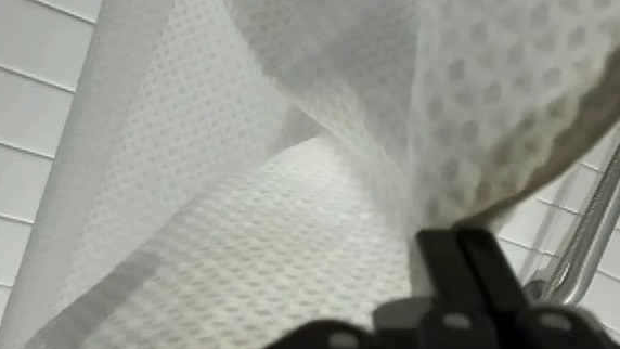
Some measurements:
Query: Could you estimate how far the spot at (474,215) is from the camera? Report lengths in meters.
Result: About 0.166 m from the camera.
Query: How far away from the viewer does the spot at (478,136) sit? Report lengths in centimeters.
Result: About 16.3 cm from the camera.
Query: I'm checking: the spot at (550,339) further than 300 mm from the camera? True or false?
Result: False
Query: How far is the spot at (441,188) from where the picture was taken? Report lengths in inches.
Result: It's 6.6 in away.
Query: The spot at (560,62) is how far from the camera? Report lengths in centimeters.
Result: 15.7 cm or so.
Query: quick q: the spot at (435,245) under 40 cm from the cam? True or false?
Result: True
